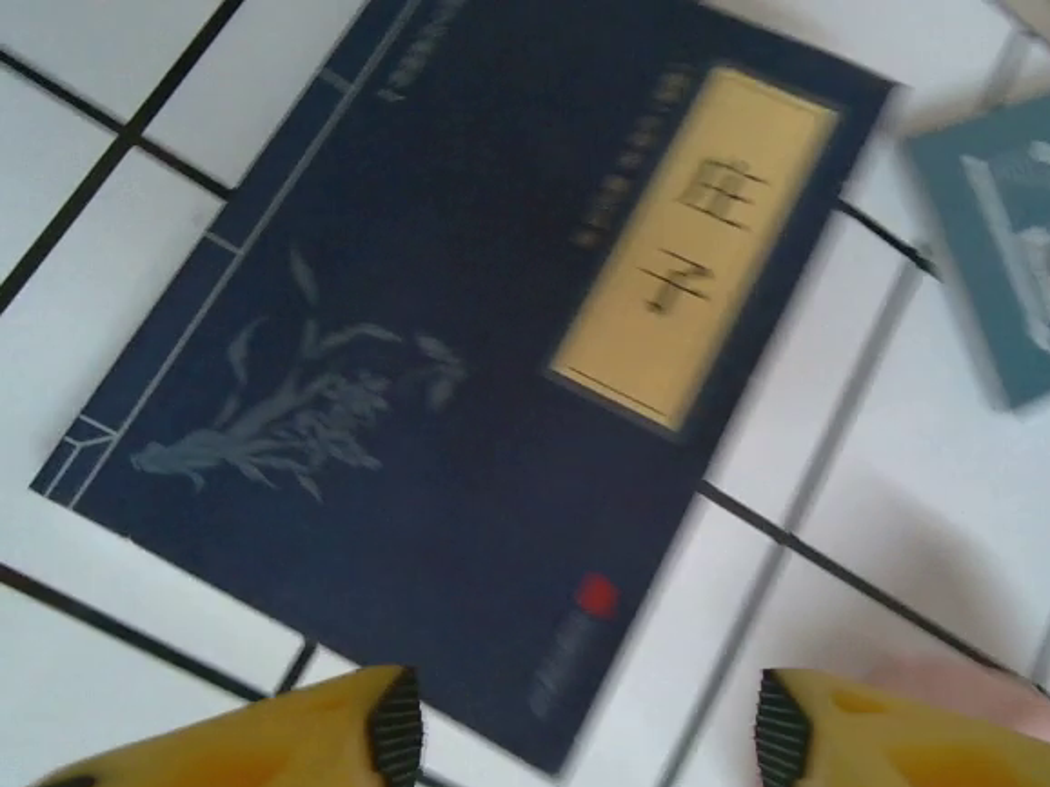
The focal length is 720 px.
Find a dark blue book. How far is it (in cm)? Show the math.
Position in the image: (418, 409)
Opposite edges: (241, 188), (722, 429)
Size in pixels = sqrt((722 - 241)^2 + (429 - 188)^2) = 538 px
Actual size: about 12.6 cm
Depth = focal length * actual size / size in pixels = 720 * 12.6 / 538 = 16.9 cm
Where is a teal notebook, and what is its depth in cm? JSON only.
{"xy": [1043, 189], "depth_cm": 22.3}
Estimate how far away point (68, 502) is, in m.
0.153
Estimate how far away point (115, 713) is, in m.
0.161
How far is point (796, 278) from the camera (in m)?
0.171
